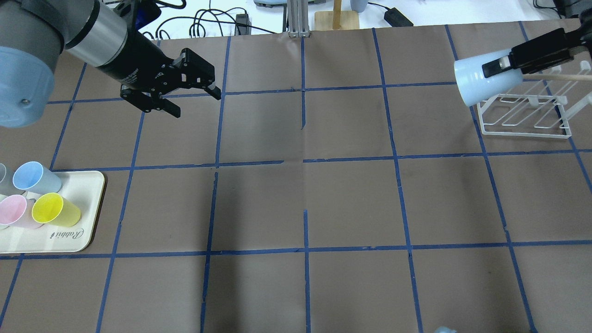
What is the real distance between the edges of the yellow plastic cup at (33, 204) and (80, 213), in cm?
10.0
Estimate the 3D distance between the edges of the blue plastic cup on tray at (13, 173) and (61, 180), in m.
0.101
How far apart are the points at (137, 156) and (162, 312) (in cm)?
42.8
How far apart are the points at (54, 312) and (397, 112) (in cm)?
101.0
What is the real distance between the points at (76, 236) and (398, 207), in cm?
82.8
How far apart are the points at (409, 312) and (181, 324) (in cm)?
51.3
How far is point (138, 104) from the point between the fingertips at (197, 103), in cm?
9.4
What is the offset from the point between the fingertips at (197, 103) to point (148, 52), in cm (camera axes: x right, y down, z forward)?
-2.6, -4.5, -13.3
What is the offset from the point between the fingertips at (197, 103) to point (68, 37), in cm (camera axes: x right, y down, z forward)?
-8.5, -3.7, -20.5
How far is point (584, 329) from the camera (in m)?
0.690
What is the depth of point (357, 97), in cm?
95.7
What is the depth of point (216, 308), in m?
0.741
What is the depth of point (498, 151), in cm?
86.6
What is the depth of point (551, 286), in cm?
72.8
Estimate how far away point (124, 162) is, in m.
0.910
